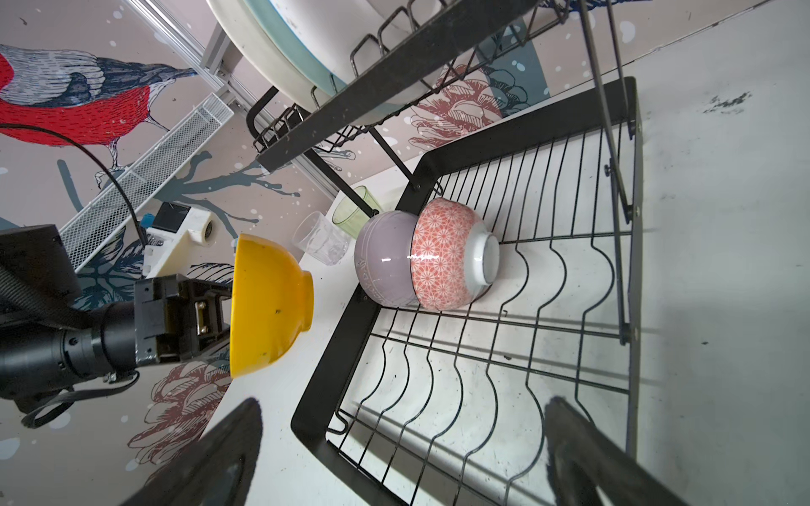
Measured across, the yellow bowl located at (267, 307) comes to 63 millimetres.
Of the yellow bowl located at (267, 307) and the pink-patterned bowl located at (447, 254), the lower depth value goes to the yellow bowl.
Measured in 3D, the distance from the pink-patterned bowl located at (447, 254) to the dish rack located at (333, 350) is 187 millimetres.
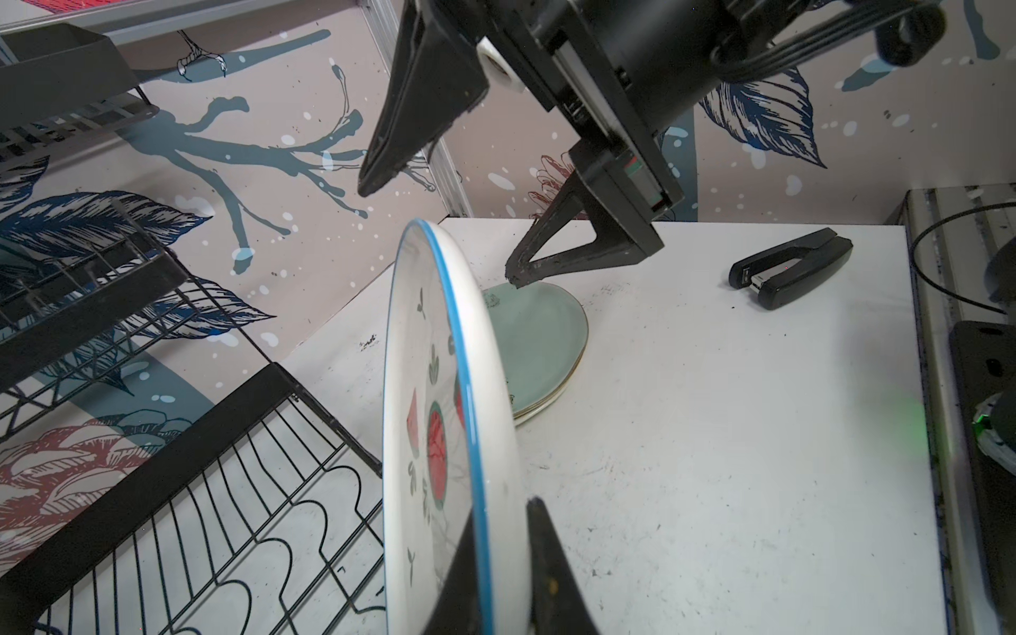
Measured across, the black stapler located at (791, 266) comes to 53 millimetres.
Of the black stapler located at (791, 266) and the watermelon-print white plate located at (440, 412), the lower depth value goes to the watermelon-print white plate.
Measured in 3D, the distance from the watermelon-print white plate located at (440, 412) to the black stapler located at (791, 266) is 361 millimetres.
